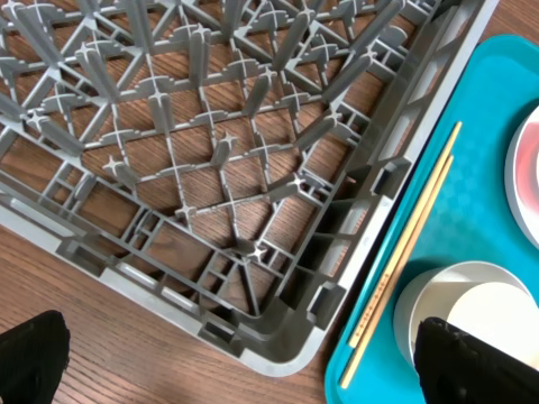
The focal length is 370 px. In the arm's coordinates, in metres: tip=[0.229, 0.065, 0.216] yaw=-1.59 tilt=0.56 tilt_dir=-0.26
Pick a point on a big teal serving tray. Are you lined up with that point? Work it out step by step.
Big teal serving tray: pixel (513, 76)
Going straight down, the gripper lands at: (202, 264)
Gap right in the image ~ 0.312 m
Gap up in the image ~ 0.192 m
Image right, in the arm's axes = (cos(yaw), sin(yaw)) = (cos(-1.59), sin(-1.59)) = (-0.019, -1.000)
Image up, in the arm's axes = (-sin(yaw), cos(yaw)) = (1.000, -0.019)
Move = gap right * image right + gap up * image up = 0.312 * (-0.019, -1.000) + 0.192 * (1.000, -0.019) = (0.186, -0.316) m
New position = tip + move = (0.229, 0.065) + (0.186, -0.316) = (0.415, -0.251) m
Distance to move = sqrt(0.186**2 + (-0.316)**2) = 0.367 m
Lined up (within 0.02 m)? 0.367 >= 0.02, so no
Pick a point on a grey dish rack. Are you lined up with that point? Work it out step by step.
Grey dish rack: pixel (268, 331)
Going straight down, the gripper lands at: (202, 264)
Gap right in the image ~ 0.048 m
Gap up in the image ~ -0.045 m
Image right, in the arm's axes = (cos(yaw), sin(yaw)) = (cos(-1.59), sin(-1.59)) = (-0.019, -1.000)
Image up, in the arm's axes = (-sin(yaw), cos(yaw)) = (1.000, -0.019)
Move = gap right * image right + gap up * image up = 0.048 * (-0.019, -1.000) + (-0.045) * (1.000, -0.019) = (-0.046, -0.047) m
New position = tip + move = (0.229, 0.065) + (-0.046, -0.047) = (0.183, 0.018) m
Distance to move = sqrt((-0.046)**2 + (-0.047)**2) = 0.066 m
Lined up (within 0.02 m)? 0.066 >= 0.02, so no
